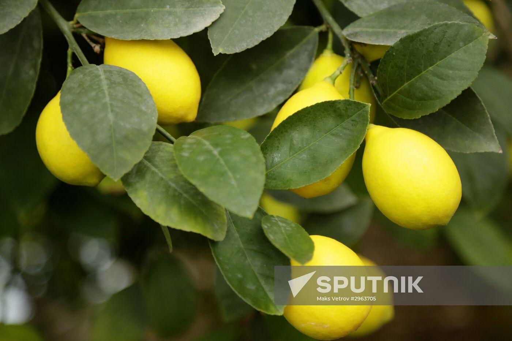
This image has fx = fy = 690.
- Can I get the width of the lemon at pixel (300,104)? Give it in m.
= 0.058
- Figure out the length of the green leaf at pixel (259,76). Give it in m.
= 0.111
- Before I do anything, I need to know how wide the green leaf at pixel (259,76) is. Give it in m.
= 0.048
